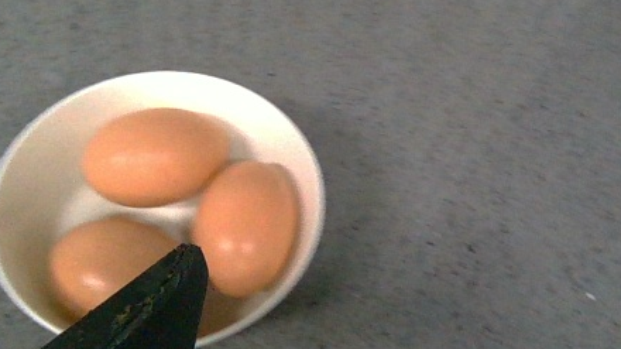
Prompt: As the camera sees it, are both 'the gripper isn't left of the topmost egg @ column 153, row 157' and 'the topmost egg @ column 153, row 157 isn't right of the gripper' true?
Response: Yes.

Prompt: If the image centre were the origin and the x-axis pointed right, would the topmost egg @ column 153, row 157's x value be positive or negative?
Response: Negative.

